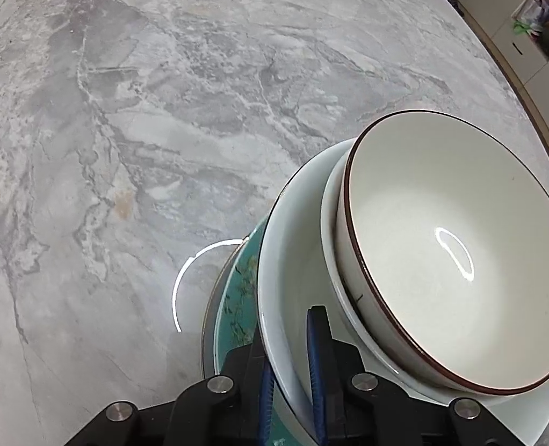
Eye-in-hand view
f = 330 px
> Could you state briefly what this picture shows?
The picture shows a black gripper at a stack of pale, nested dishes on a grey marble-patterned surface.
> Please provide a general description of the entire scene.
Several pale bowls or dishes are nested together on a grey, marble-patterned surface, and the uppermost one has a dark brown rim. A teal item lies beneath the stack. The black fingers of a gripper extend into view from the bottom of the picture.
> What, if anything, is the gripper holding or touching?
The gripper appears to have its fingers around the edge of a pale dish in the stack.
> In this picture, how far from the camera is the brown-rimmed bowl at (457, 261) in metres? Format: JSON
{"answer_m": 0.146}
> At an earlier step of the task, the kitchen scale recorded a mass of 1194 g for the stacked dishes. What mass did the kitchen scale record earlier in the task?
The kitchen scale recorded a mass of 1194 g.
